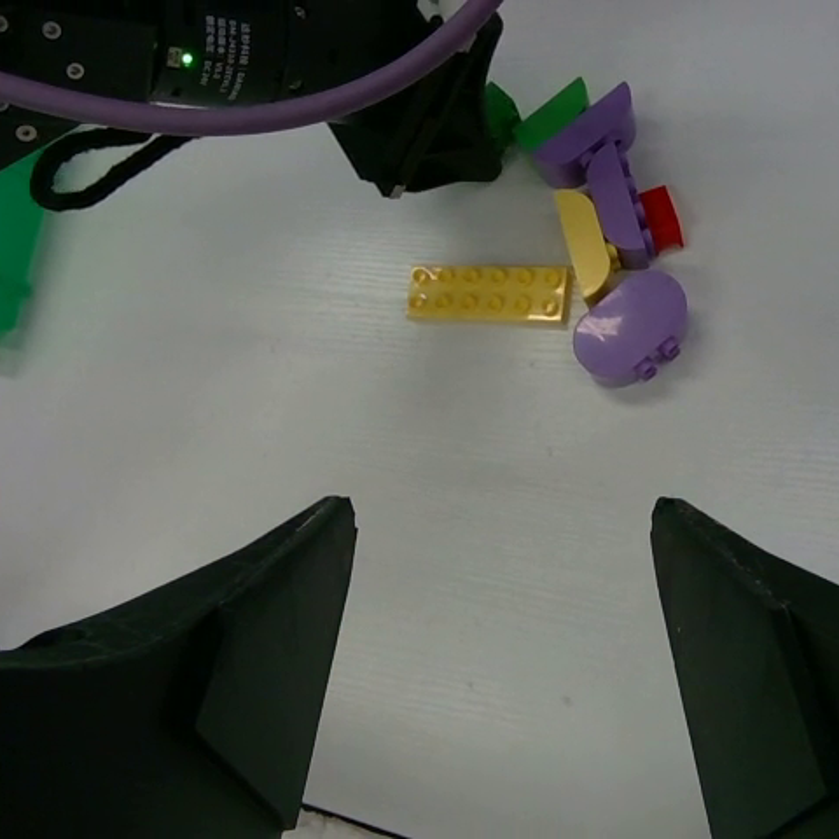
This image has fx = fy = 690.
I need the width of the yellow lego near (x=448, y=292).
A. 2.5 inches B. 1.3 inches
B
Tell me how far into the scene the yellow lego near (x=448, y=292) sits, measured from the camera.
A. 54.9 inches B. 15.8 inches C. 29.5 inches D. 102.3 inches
B
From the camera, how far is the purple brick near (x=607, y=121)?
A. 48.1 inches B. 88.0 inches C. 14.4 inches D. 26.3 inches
C
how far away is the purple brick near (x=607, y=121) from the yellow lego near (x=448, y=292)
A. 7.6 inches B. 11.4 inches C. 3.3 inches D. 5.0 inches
D
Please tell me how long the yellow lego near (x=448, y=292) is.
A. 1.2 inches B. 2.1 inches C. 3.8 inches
C
